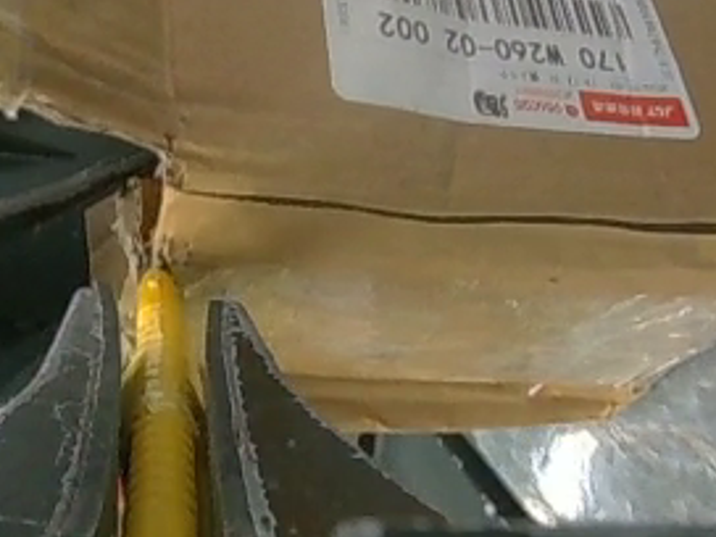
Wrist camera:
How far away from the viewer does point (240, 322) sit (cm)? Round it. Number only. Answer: 13
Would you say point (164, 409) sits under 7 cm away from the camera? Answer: No
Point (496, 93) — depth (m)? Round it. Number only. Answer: 0.20
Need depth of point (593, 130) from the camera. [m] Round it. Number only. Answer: 0.20
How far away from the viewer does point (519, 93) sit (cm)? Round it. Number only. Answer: 20
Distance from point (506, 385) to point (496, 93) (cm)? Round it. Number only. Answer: 9
